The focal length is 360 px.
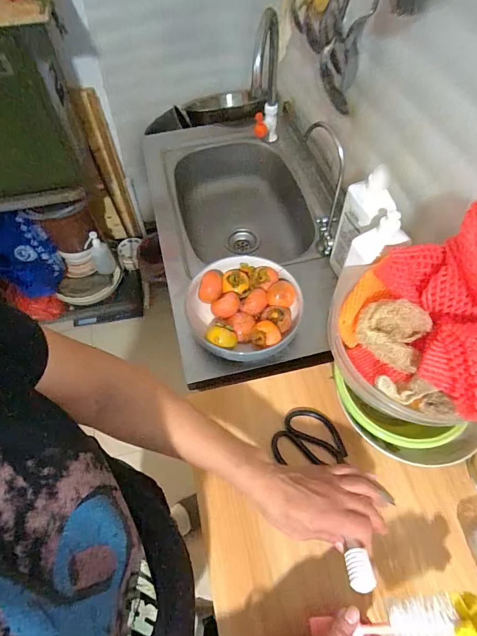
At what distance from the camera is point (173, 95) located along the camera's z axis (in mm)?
1127

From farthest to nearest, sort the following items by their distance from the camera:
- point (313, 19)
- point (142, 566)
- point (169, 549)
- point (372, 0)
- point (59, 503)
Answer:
1. point (313, 19)
2. point (372, 0)
3. point (169, 549)
4. point (142, 566)
5. point (59, 503)

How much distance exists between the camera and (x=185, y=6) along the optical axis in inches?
32.81

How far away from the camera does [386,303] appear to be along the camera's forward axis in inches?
17.83

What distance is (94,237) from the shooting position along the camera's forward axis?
53.02 inches

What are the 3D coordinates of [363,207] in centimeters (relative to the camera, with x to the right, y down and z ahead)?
(19.9, -17.3, 57.8)

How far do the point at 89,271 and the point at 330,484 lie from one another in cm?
130.6

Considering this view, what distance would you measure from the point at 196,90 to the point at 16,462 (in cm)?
121.5

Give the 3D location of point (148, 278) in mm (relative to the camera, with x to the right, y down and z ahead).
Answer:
(-389, -157, 1548)

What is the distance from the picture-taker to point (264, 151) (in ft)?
3.08

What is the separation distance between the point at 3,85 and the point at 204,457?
85.9cm

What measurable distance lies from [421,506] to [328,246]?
48.6 centimetres

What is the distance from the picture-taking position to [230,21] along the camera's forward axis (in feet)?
2.88

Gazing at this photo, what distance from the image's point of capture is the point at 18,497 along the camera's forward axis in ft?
0.63

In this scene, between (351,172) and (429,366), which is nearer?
(429,366)

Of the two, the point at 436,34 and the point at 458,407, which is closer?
the point at 458,407

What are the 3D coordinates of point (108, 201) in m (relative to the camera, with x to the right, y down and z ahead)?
(-0.509, -0.444, 1.421)

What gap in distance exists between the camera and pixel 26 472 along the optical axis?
203 mm

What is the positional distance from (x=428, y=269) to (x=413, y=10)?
324mm

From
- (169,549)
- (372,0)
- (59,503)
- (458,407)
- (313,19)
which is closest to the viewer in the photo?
(59,503)

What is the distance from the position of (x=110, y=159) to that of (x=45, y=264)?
44.8cm

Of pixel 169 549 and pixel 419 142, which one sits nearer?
pixel 169 549

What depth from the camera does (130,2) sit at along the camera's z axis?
2.632 ft
